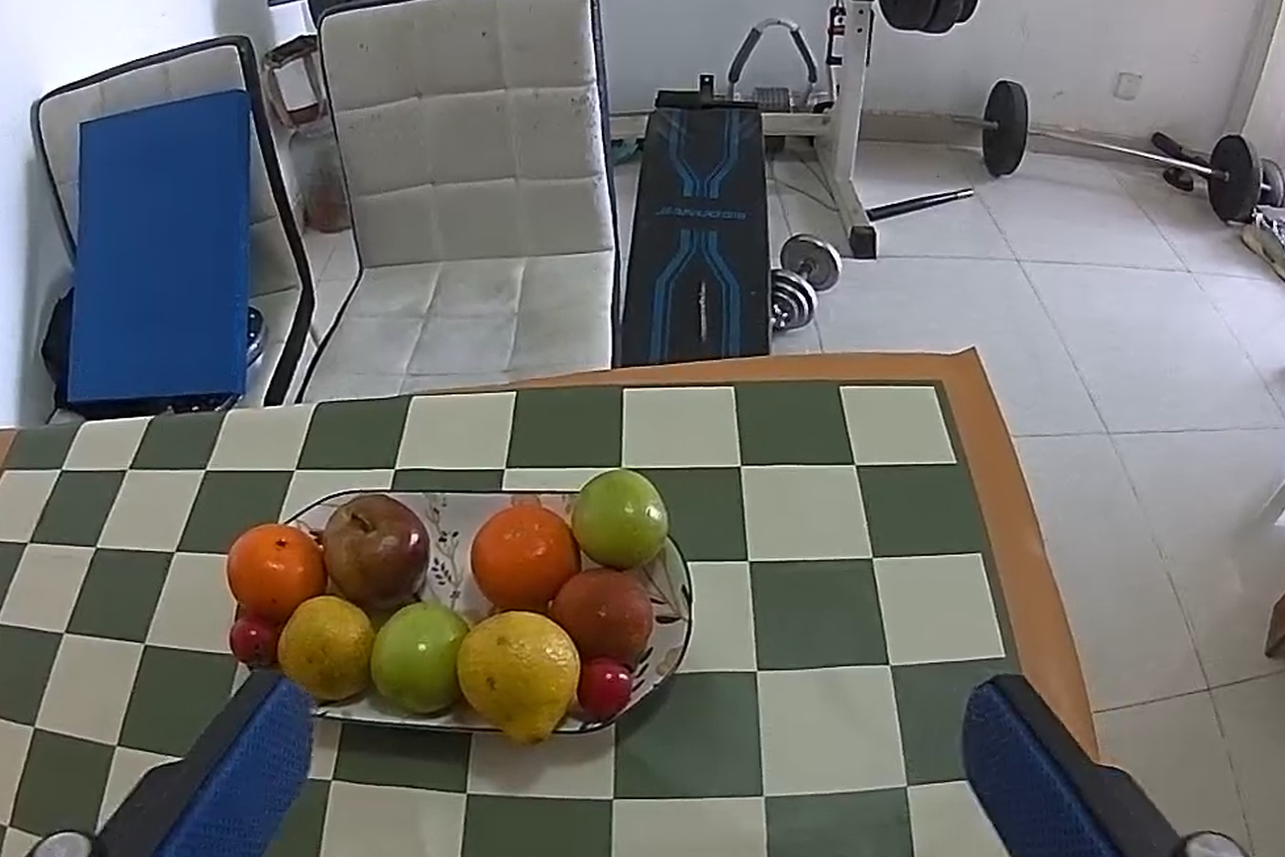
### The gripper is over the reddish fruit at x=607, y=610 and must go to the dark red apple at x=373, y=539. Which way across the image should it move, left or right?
left

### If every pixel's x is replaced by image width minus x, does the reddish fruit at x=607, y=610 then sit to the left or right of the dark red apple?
left

